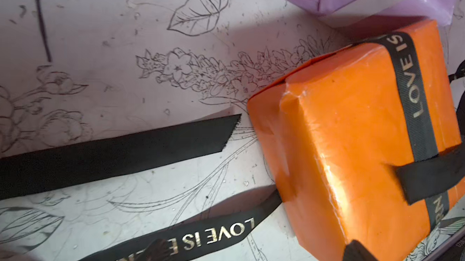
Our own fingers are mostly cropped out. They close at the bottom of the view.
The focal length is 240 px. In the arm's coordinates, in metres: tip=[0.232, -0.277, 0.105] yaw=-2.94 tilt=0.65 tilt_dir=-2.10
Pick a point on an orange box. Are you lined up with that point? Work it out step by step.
Orange box: pixel (353, 150)
Where the gripper would land if lowered vertically: (202, 189)
Error right in the image ~ 0.070 m
Error up in the image ~ 0.033 m
Image right, in the arm's axes = (cos(yaw), sin(yaw)) = (cos(-2.94), sin(-2.94)) = (-0.980, -0.200)
Image up, in the arm's axes = (-sin(yaw), cos(yaw)) = (0.200, -0.980)
Move = error right * image right + error up * image up = 0.070 * (-0.980, -0.200) + 0.033 * (0.200, -0.980) = (-0.062, -0.046) m
Target = tip + move = (0.232, -0.277) + (-0.062, -0.046) = (0.170, -0.323) m
Length of the move = sqrt((-0.062)**2 + (-0.046)**2) = 0.077 m
Lined up (within 0.02 m)? 0.077 >= 0.02, so no
